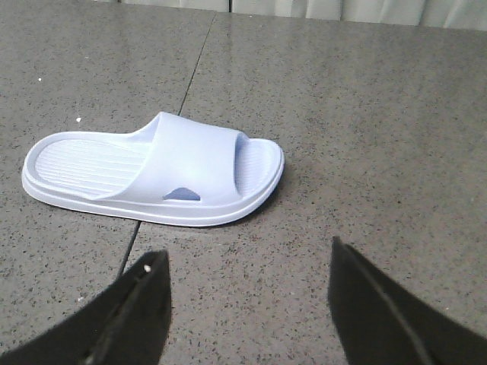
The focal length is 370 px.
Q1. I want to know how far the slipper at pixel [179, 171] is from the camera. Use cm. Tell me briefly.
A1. The slipper at pixel [179, 171] appears at a camera distance of 31.7 cm.

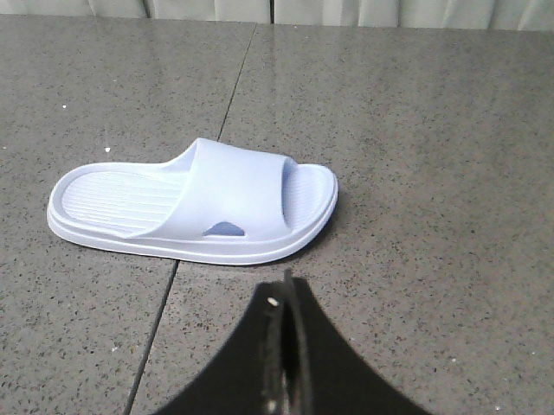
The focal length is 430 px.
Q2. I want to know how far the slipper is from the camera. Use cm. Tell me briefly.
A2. The slipper appears at a camera distance of 32.2 cm.

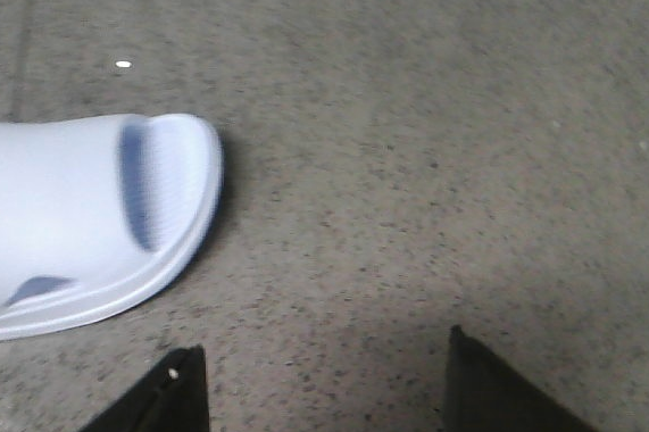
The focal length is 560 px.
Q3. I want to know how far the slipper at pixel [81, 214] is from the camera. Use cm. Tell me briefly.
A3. The slipper at pixel [81, 214] appears at a camera distance of 26.2 cm.

